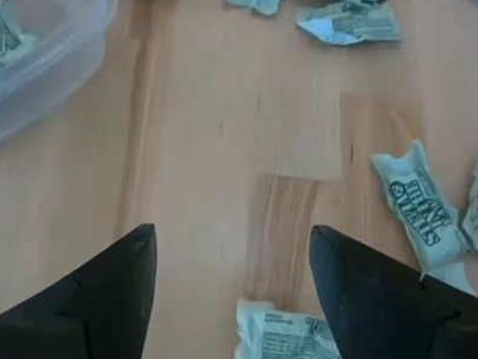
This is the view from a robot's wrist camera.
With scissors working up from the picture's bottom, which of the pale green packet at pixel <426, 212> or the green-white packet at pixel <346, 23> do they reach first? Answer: the pale green packet
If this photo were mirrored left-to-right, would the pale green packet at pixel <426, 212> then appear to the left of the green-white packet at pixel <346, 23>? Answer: yes
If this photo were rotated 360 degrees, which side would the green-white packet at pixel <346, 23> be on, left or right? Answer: right
